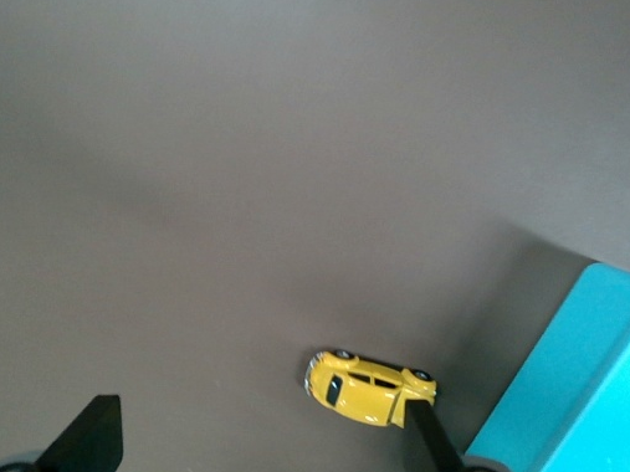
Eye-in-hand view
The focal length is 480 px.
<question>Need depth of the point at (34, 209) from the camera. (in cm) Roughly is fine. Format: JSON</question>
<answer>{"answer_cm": 39}</answer>
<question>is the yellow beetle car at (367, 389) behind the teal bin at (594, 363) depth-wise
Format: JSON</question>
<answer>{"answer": true}</answer>
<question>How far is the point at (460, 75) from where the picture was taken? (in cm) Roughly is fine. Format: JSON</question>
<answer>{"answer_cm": 36}</answer>
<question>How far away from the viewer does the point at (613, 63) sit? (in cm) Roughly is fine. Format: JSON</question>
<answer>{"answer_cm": 35}</answer>
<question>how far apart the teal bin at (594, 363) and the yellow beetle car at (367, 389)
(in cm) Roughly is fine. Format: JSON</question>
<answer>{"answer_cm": 16}</answer>
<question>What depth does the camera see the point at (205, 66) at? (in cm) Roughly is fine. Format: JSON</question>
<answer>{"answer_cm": 36}</answer>
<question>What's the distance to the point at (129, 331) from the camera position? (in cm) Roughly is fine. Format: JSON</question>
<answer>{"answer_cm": 41}</answer>
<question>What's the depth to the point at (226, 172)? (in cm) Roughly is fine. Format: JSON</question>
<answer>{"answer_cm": 38}</answer>
